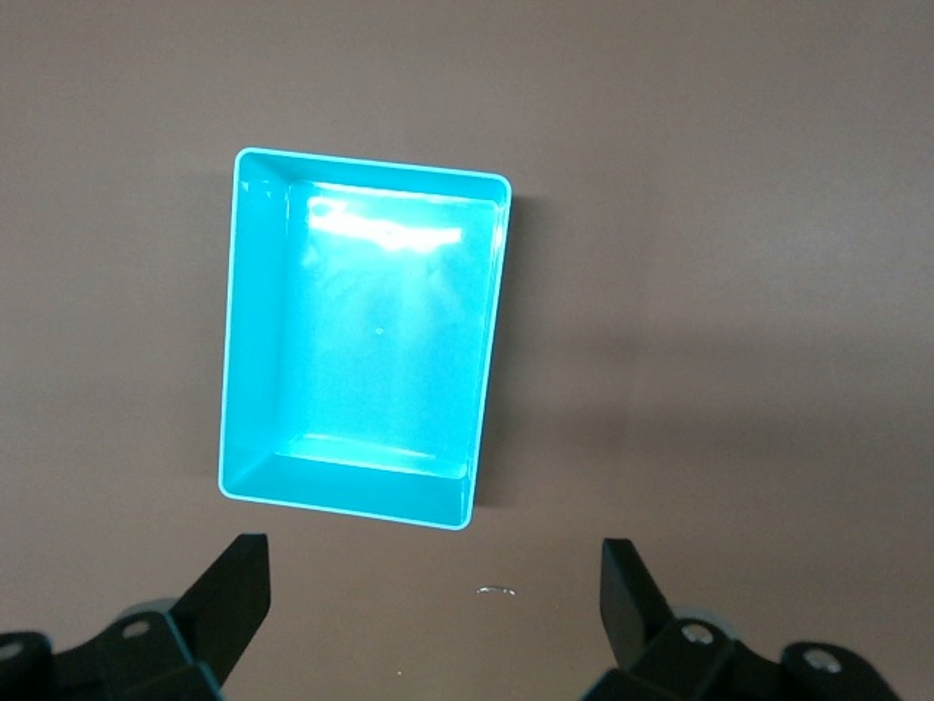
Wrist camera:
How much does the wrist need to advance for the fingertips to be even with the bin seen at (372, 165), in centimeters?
33 centimeters.

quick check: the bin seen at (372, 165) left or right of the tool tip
Left.

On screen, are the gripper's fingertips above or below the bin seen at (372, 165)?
Below.

